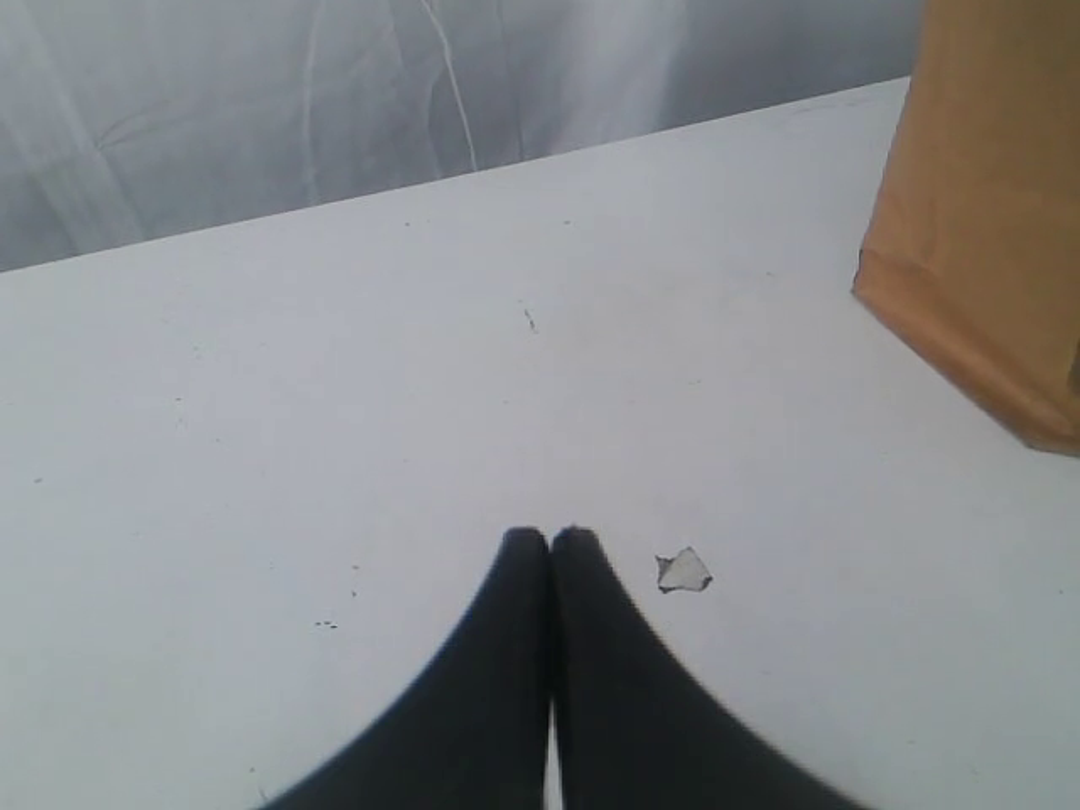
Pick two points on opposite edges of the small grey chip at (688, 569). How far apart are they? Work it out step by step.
True span ≈ 1.8 cm
Endpoints: (659, 571), (706, 568)
Apparent span = √((706 - 659)² + (571 - 568)²) = 47 px
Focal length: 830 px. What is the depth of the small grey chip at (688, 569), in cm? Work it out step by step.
Distance from the camera = focal length × true span / apparent span = 830 × 1.8 / 47 = 31.8 cm
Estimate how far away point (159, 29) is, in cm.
70.0
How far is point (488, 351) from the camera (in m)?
0.476
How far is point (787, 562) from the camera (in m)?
0.322
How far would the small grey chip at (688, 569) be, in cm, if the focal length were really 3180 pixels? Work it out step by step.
Distance from the camera = focal length × true span / apparent span = 3180 × 1.8 / 47 = 121.8 cm
